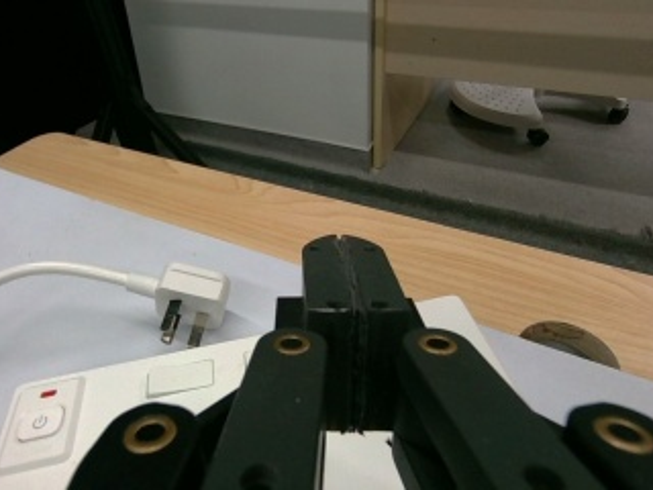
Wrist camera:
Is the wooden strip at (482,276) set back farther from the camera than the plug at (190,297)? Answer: yes
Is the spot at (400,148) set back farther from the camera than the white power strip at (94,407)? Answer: yes
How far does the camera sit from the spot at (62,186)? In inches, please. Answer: 16.0 inches
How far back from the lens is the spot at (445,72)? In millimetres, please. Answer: 1222 millimetres
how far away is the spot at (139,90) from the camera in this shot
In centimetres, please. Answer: 131.5 centimetres
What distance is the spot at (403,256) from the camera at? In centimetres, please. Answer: 31.1 centimetres
